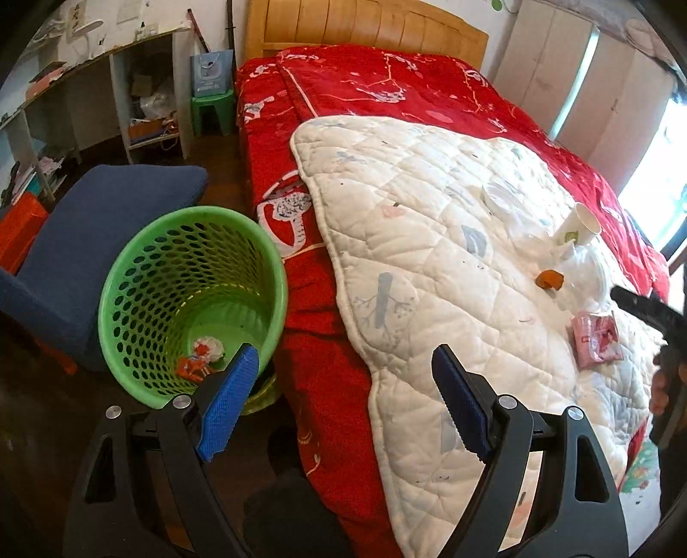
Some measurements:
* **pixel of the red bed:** 386,86
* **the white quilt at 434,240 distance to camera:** 25.2 cm
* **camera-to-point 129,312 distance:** 29.0 cm
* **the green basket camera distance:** 45.0 cm
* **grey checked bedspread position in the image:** grey checked bedspread not found
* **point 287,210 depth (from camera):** 37.8 cm
